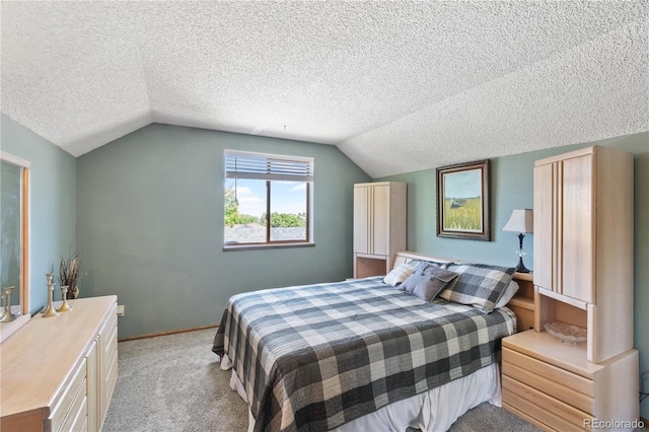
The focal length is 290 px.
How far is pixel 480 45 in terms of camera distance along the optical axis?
1.72m

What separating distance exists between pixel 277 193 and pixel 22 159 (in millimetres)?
2608

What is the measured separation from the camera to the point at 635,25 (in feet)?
4.83

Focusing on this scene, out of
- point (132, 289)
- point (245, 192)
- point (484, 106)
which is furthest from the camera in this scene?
point (245, 192)

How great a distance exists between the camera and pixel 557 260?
6.81ft

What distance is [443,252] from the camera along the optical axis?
370 centimetres

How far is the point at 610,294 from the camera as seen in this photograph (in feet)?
6.18

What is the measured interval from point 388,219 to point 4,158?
3.59 m

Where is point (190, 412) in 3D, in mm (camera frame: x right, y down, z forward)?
(-968, 1413, 2068)

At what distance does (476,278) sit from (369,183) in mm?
2245

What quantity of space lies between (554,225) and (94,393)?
321 centimetres

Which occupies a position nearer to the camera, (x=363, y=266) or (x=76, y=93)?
(x=76, y=93)

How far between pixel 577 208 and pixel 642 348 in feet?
3.75

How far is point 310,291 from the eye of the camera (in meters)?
2.92

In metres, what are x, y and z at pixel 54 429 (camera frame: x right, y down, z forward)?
(-1.05, 0.83, 1.12)

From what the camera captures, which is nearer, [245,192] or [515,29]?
[515,29]

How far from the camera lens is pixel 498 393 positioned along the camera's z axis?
7.33 feet

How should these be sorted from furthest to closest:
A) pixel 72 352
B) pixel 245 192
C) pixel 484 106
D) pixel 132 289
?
pixel 245 192
pixel 132 289
pixel 484 106
pixel 72 352

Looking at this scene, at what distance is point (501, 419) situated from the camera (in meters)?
2.04

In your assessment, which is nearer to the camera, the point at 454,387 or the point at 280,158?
the point at 454,387

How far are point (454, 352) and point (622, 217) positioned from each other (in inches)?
57.5

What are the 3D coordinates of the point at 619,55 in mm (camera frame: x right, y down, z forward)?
(1699, -927, 1656)

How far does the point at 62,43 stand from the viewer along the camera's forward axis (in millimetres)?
1363
